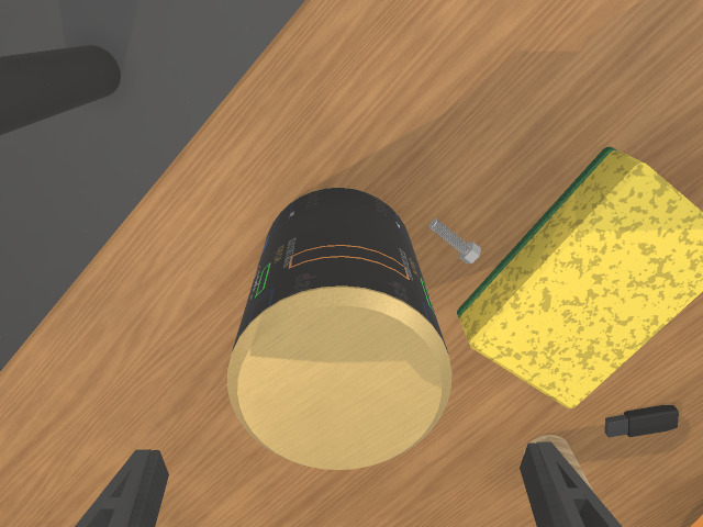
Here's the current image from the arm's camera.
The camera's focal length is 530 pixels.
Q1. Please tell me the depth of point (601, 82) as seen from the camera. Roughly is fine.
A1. 24 centimetres.

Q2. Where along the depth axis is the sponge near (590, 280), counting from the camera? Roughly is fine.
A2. 24 centimetres.

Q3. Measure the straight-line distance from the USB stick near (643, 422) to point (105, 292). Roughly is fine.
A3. 31 centimetres.

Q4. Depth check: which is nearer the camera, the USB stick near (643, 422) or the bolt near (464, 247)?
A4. The bolt.

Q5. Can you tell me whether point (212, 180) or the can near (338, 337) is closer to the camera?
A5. The can near (338, 337).

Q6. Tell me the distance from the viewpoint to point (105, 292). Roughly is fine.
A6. 28 centimetres.

